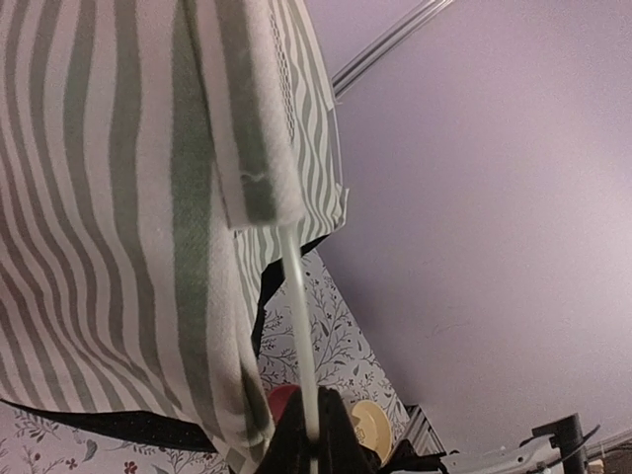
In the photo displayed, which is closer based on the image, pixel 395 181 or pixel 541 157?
pixel 541 157

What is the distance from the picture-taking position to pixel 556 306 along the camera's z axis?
0.53 metres

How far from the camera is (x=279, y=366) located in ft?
1.67

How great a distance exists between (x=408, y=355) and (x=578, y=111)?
629 millimetres

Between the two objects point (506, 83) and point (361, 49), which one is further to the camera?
point (361, 49)

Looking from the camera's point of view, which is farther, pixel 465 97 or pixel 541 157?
pixel 465 97

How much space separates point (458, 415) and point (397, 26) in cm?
87.7

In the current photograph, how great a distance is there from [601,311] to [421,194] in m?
0.45

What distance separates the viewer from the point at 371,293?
29.42 inches

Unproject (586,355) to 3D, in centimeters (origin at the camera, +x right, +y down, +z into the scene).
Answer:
(55.4, 25.0, 49.5)

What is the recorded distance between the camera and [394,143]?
0.67 meters

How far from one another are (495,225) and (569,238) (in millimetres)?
153

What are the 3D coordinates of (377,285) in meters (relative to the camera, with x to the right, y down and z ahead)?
(0.145, 0.119, 0.737)

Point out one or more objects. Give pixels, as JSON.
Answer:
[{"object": "striped fabric sleeve", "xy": [259, 148]}, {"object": "thin white pole", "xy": [294, 307]}]

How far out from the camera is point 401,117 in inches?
25.87

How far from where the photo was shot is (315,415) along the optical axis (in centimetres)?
7.5

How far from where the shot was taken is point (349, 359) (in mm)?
637

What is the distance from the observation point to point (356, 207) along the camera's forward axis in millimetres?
740
